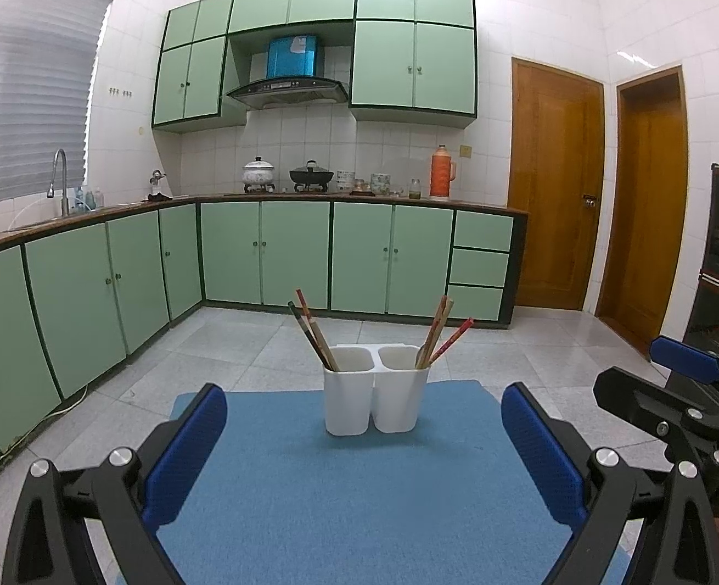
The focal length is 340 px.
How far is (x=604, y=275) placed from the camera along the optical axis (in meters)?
2.271

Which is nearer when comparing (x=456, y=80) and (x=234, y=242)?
(x=456, y=80)

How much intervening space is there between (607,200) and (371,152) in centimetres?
197.8

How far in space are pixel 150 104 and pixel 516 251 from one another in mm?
2816

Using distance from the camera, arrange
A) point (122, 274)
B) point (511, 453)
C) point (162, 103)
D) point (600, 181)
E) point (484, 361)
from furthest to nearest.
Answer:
point (600, 181)
point (162, 103)
point (484, 361)
point (122, 274)
point (511, 453)

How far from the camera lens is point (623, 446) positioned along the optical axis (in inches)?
38.15

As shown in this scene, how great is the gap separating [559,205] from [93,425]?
10.551 ft

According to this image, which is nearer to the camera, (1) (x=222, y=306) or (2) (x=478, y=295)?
(2) (x=478, y=295)

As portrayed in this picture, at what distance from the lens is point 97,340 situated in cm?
120.1

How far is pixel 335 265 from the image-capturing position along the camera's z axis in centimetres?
207.6

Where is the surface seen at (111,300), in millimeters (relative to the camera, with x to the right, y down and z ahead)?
(-1183, 34, 1287)

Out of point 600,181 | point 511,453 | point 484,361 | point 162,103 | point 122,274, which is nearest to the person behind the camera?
point 511,453

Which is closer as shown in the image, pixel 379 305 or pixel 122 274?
pixel 122 274

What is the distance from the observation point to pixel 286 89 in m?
1.851

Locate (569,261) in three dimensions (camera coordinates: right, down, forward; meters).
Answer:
(1.746, -0.264, 2.413)

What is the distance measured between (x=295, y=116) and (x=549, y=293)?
2500mm

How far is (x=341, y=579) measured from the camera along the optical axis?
0.251 metres

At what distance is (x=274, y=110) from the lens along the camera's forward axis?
2301 millimetres

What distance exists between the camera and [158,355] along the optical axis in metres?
1.566

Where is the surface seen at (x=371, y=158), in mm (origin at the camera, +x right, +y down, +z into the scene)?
(89, -987, 2351)

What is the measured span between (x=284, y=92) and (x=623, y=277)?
295.6 centimetres

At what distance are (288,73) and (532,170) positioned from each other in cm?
193.0

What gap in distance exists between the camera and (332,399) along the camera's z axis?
449mm
